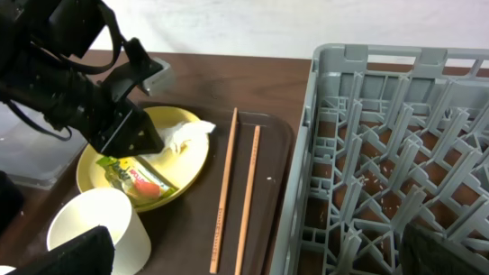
Prompt: If this photo were printed and then turned round through a half circle, which side would the cup be on, right or left?
Response: Right.

Prompt: If a plan requires the cup to be right of the gripper in the camera view, is that requirement met?
Response: No.

